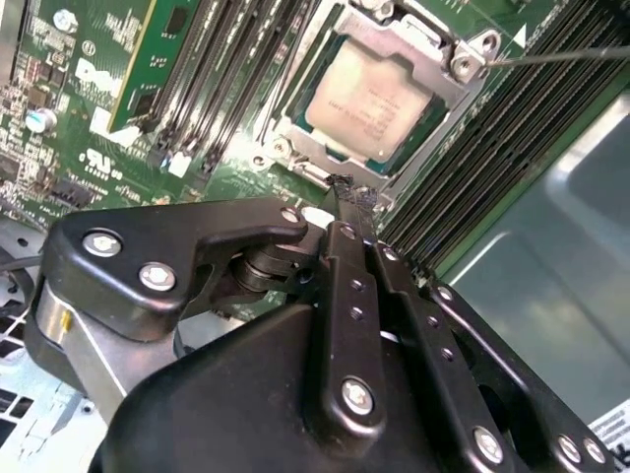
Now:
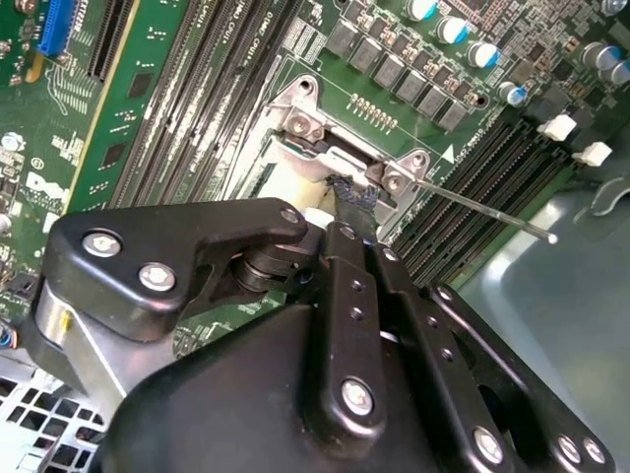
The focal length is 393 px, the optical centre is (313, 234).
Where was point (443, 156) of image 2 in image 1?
[514, 38]
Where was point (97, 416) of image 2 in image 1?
hidden
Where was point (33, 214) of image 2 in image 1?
[81, 109]
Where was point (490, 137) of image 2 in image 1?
[566, 15]
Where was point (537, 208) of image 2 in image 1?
[609, 100]
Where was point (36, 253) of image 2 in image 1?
[81, 157]
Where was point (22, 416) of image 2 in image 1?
hidden
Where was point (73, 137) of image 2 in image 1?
[128, 16]
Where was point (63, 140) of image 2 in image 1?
[117, 19]
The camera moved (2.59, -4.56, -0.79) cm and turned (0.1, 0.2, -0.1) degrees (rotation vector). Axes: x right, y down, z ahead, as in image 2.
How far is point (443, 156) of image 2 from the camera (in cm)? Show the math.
Match in image 1: (514, 38)
Lens distortion: small
Corrected for the turn = (514, 38) rotated by (-0.1, -0.2, 0.1) degrees = (512, 40)
Shift in y = 40 - 156 = -116 px
Pixels from centre = 40 - 234 = -194 px
Depth = (focal length · move down - pixels from centre · move ahead) / shift = (393 · (-4.56) - (-194) · (-0.79)) / (-116) = (-1792.08 - 153.26) / (-116) = -1945.34 / (-116) = 16.8 cm
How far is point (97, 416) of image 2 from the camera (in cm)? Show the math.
Match in image 1: hidden, so can't triangulate
Estimated depth ≈ 25.8 cm
